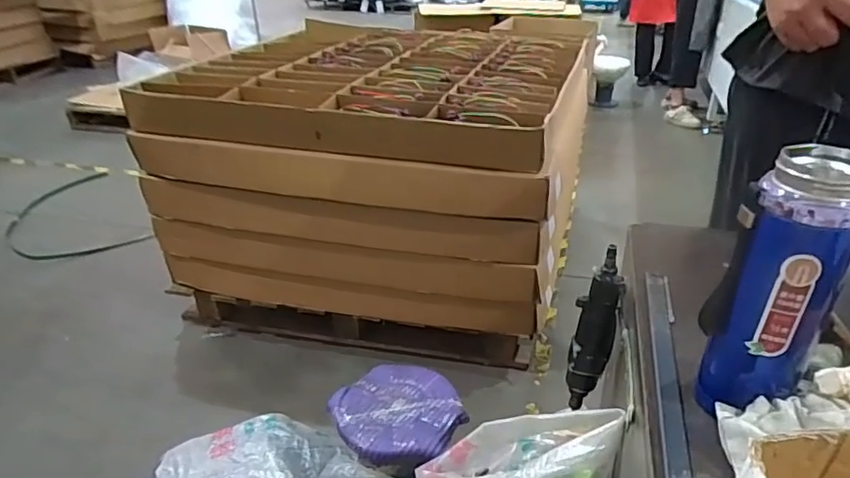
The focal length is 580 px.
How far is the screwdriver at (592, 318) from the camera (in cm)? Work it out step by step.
Edge pixels: (608, 245), (580, 408)
Physical size parallel to the image plane ≈ 21.4 cm
Apparent size = sqrt((608 - 580)^2 + (408 - 245)^2) = 165 px
Distance = focal length * physical size / apparent size = 580 * 21.4 / 165 = 75.2 cm
